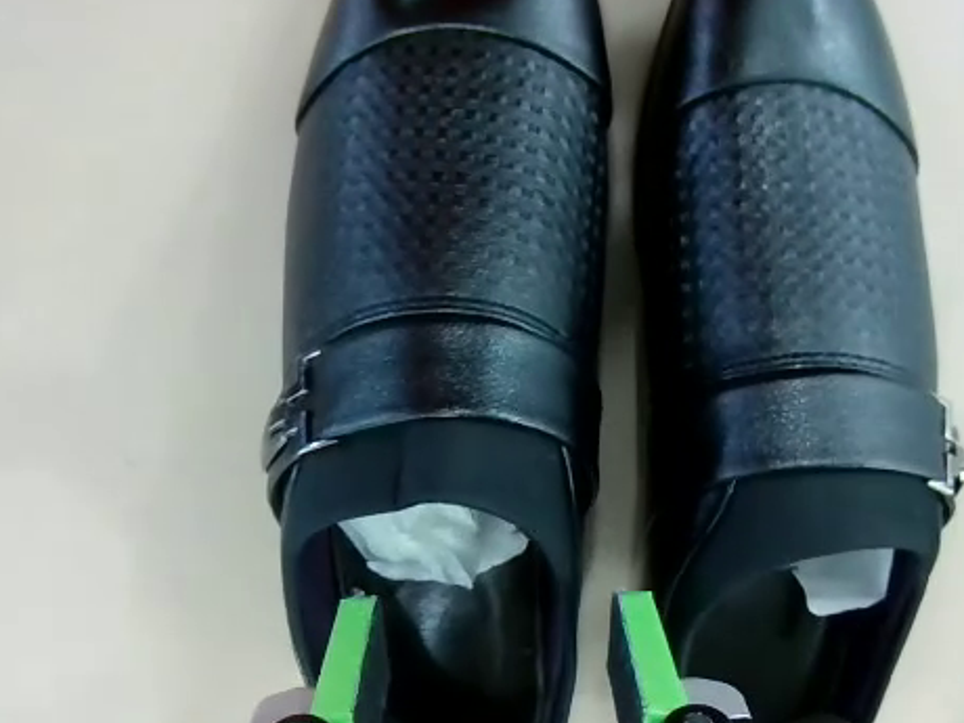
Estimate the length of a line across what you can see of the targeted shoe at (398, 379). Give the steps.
Physical size ~ 7.2 cm
Endpoints: (284, 376), (598, 387)
Size in the image = sqrt((598 - 284)**2 + (387 - 376)**2) = 314 px
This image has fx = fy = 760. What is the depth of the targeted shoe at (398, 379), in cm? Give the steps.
Distance = focal length * physical size / size in the image = 760 * 7.2 / 314 = 17.4 cm
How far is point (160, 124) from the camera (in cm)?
21.6
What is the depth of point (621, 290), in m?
0.23
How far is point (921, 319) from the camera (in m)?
0.17
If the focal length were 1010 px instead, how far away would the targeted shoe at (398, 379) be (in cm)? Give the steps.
Distance = focal length * physical size / size in the image = 1010 * 7.2 / 314 = 23.2 cm
